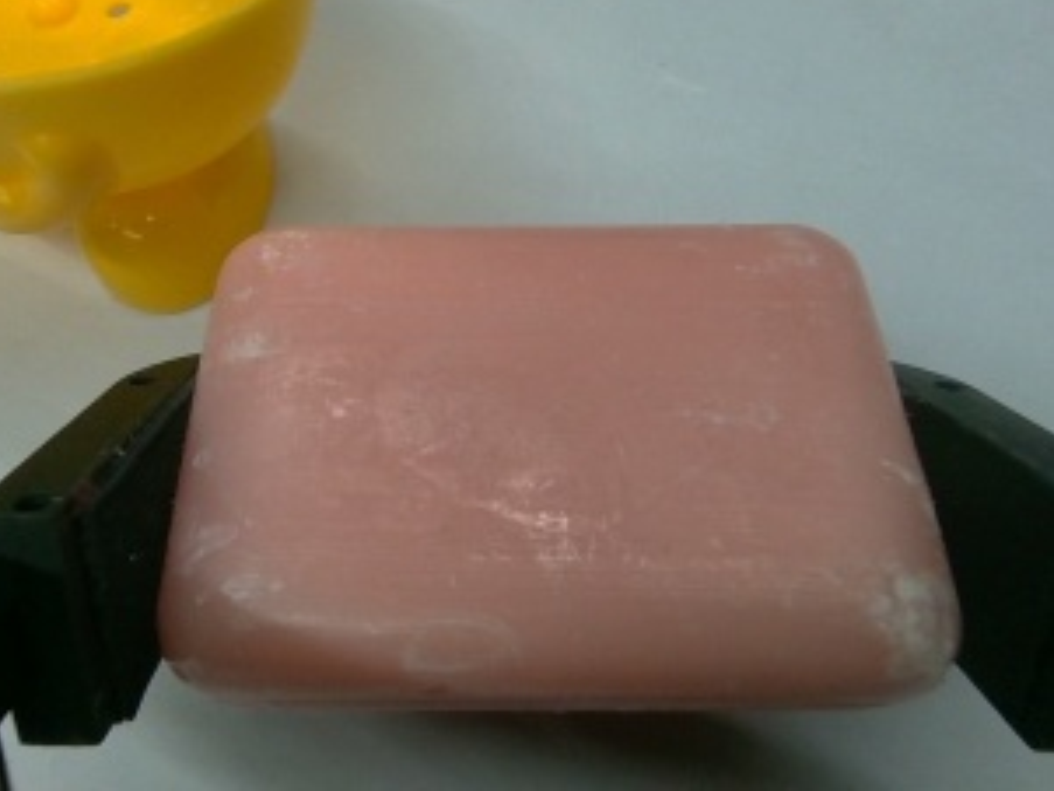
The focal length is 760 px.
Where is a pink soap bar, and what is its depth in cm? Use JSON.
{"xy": [555, 491], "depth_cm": 6.9}
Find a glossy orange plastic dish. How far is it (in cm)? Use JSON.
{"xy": [40, 82], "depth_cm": 7.7}
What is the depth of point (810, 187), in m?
0.134
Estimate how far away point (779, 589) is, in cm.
6.3
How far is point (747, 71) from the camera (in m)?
0.146
